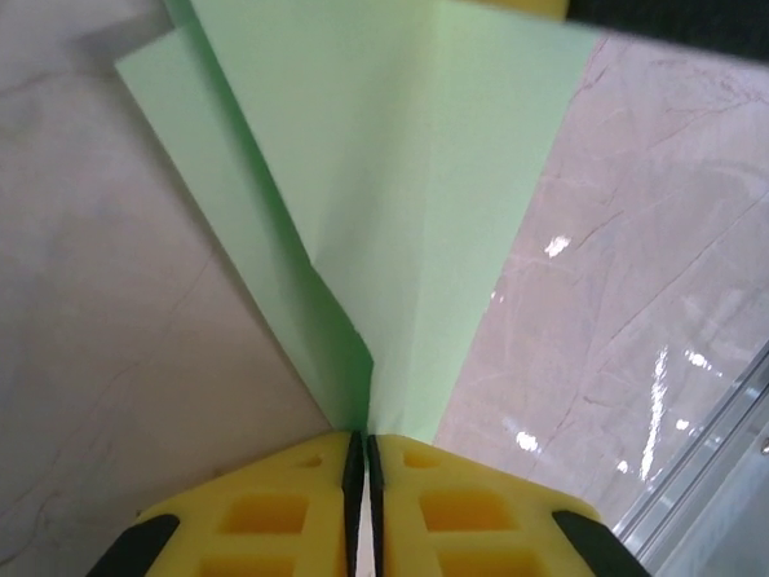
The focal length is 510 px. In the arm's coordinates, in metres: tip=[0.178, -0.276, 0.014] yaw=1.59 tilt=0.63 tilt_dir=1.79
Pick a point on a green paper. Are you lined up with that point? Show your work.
Green paper: pixel (175, 79)
Spot straight below the gripper: (357, 455)
Error right in the picture ≈ -0.026 m
Error up in the picture ≈ 0.066 m
Picture right, in the arm's axes = (cos(yaw), sin(yaw)) = (cos(1.59), sin(1.59)) = (-0.019, 1.000)
Picture up, in the arm's axes = (-sin(yaw), cos(yaw)) = (-1.000, -0.019)
Move = error right * picture right + error up * picture up = -0.026 * (-0.019, 1.000) + 0.066 * (-1.000, -0.019) = (-0.066, -0.027) m
Target = tip + move = (0.178, -0.276) + (-0.066, -0.027) = (0.112, -0.303) m
Distance to move = sqrt((-0.066)^2 + (-0.027)^2) = 0.071 m
Lined up (within 0.02 m)? 0.071 >= 0.02, so no
